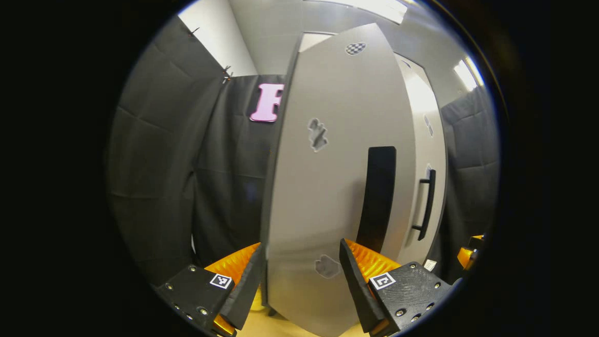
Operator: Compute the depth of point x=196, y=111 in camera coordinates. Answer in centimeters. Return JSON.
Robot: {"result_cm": 98.9}
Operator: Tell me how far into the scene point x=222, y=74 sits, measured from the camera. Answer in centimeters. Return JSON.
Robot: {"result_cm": 114.6}
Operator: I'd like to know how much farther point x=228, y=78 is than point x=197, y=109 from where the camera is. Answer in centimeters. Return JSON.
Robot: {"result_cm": 17.4}
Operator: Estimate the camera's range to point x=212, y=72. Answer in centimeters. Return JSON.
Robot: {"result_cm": 101.6}
